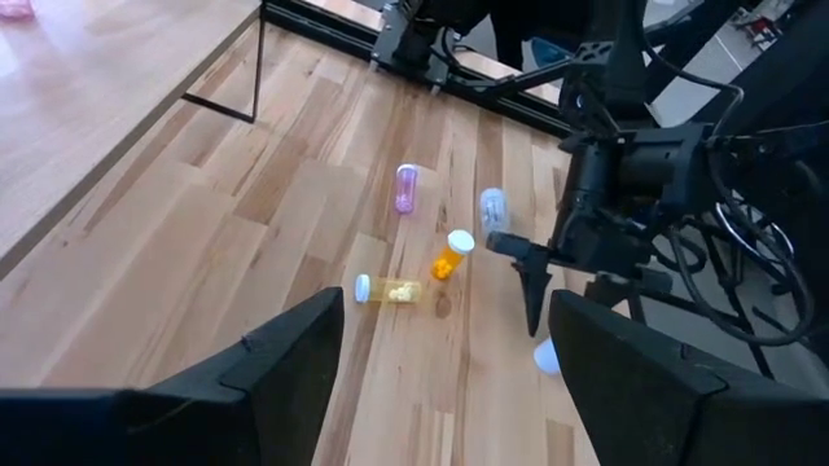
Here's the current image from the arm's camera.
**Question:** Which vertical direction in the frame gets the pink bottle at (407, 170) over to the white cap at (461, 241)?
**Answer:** Down.

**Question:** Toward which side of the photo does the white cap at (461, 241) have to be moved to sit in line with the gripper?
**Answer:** Left.

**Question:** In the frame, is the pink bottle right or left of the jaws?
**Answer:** Left.

